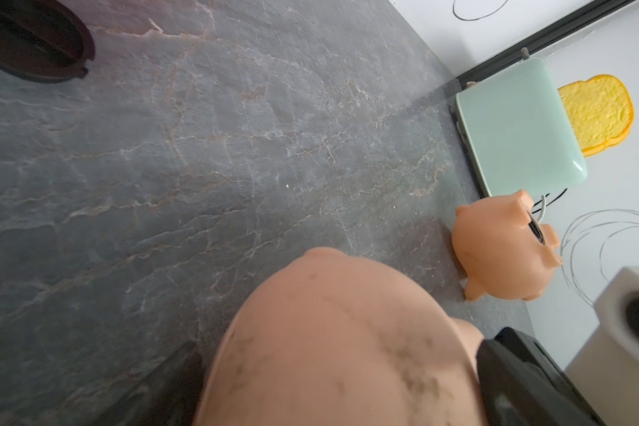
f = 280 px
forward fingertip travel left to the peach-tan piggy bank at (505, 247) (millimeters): 184
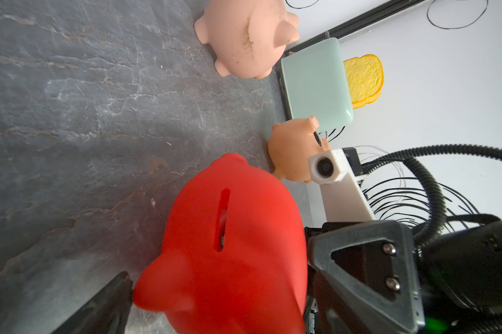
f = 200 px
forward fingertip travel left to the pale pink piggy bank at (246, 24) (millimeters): 200
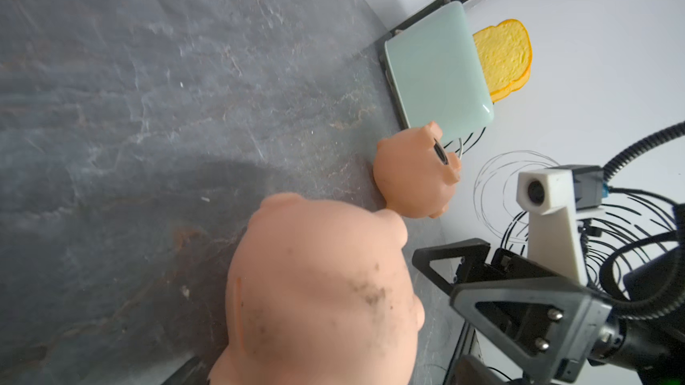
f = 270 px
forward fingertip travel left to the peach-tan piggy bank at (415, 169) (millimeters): 253
